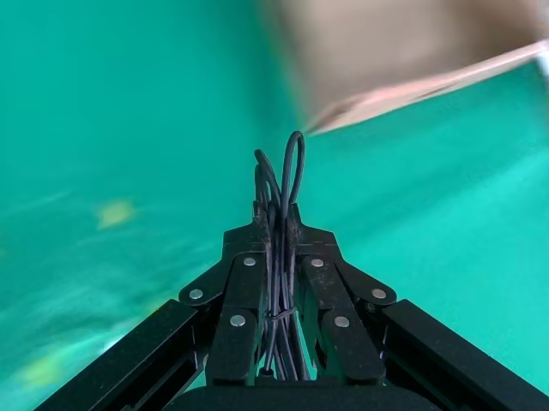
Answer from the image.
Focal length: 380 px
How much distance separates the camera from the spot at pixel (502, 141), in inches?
about 12.5 inches
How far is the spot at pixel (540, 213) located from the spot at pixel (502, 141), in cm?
about 6.7 centimetres
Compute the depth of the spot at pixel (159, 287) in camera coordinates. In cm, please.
about 20.8 centimetres
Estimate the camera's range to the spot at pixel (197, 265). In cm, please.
about 21.7 centimetres
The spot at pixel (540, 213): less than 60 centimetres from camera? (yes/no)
yes
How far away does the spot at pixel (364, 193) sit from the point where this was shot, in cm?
about 26.6 centimetres
